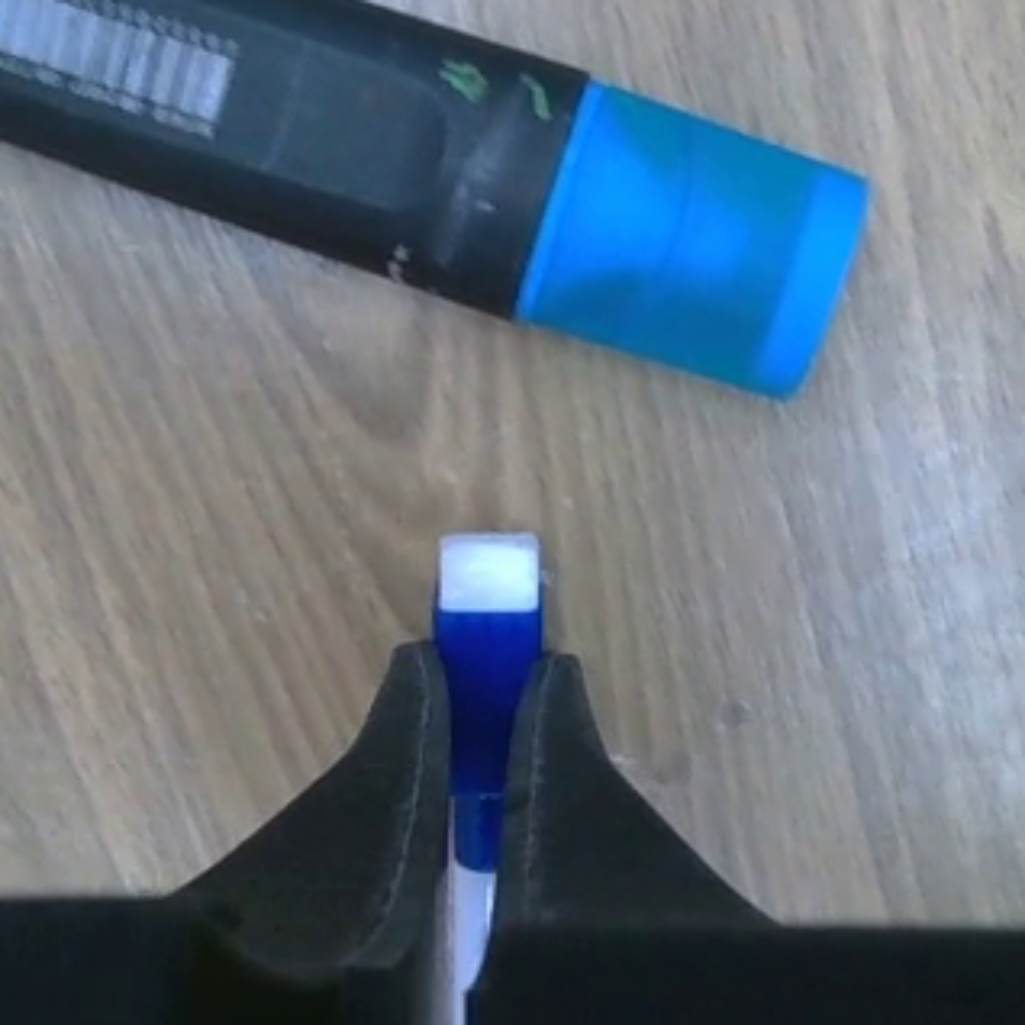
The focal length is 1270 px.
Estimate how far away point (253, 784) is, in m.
0.160
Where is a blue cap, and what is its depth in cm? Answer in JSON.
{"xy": [697, 246], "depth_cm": 13.1}
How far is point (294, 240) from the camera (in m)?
0.137
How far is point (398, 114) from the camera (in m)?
0.129
